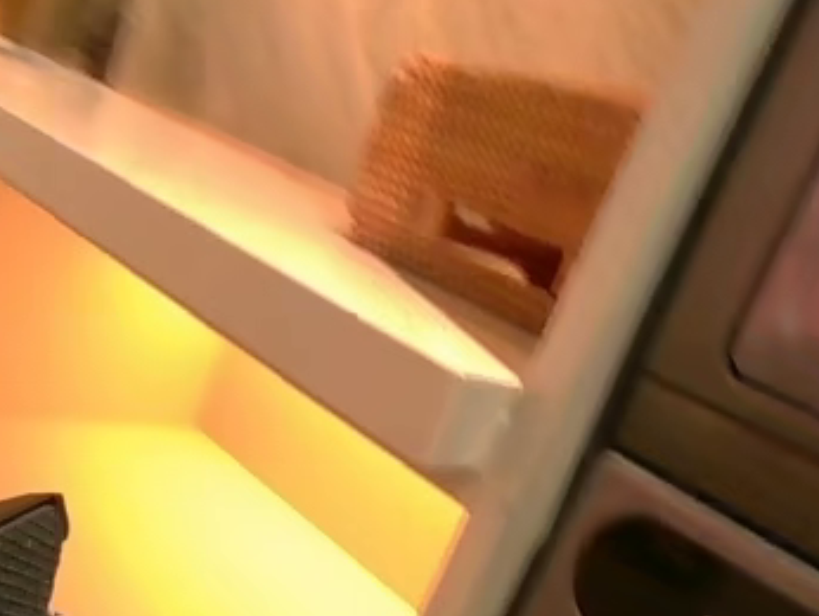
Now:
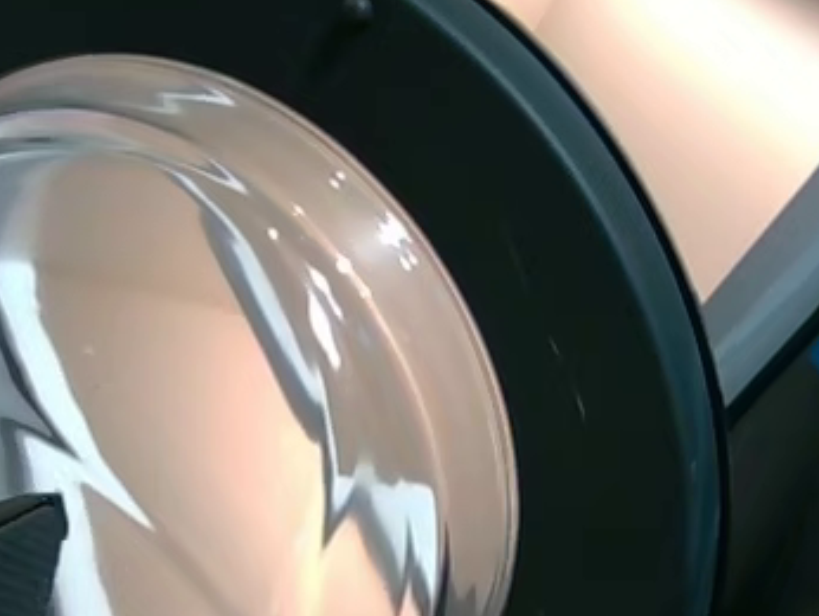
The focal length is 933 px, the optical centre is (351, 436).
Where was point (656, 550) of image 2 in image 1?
out of view
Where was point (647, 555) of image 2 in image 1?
out of view
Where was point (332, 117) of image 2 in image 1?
out of view
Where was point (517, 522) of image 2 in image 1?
out of view
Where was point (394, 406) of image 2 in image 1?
out of view
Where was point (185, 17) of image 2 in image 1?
out of view
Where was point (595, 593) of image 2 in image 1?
out of view
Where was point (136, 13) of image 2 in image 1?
out of view
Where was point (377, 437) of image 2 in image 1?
out of view
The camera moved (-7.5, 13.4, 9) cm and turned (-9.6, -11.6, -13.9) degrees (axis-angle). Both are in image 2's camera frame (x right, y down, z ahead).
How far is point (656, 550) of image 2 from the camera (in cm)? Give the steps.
In image 1: out of view, so can't triangulate
Depth ≈ 28.1 cm
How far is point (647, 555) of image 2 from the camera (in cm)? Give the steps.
In image 1: out of view, so can't triangulate
Depth ≈ 28.2 cm
